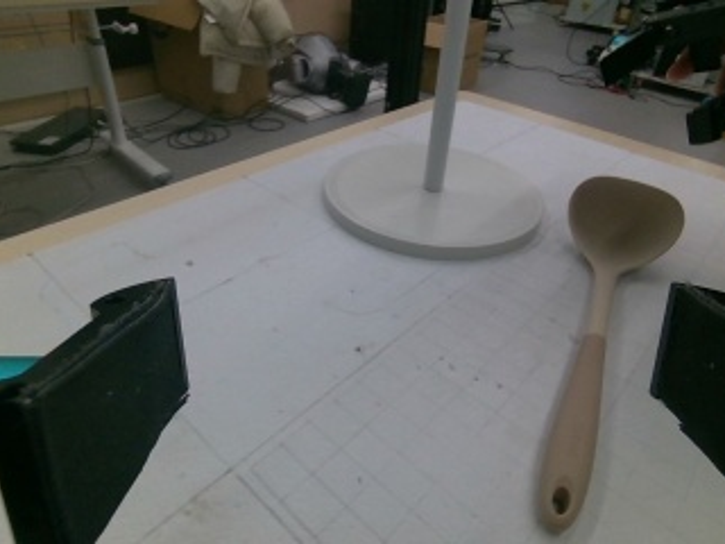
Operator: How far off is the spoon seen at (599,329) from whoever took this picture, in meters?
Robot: It's roughly 0.329 meters from the lens.
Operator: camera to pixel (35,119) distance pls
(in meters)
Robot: Its depth is about 2.267 meters.
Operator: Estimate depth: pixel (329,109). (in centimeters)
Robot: 249.5 centimeters.
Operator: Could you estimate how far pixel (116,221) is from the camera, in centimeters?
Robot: I'd estimate 42.5 centimeters.
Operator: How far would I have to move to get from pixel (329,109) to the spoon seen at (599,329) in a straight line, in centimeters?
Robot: Approximately 235.3 centimeters.
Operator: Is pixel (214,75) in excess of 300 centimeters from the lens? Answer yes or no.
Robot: No.
